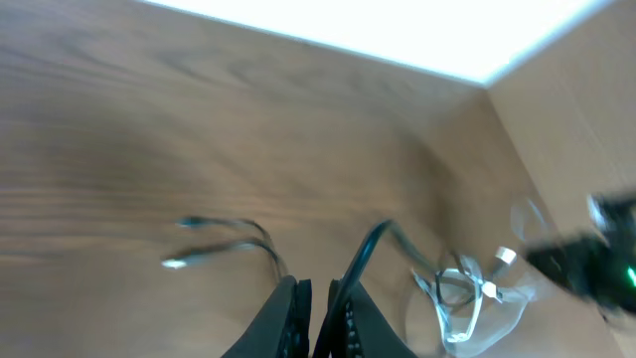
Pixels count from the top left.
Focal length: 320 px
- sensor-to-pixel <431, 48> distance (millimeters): 739
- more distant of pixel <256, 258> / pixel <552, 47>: pixel <552, 47>
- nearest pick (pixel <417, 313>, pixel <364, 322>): pixel <364, 322>
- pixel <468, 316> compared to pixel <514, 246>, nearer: pixel <468, 316>
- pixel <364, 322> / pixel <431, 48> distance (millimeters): 789
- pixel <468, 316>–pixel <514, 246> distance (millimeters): 259
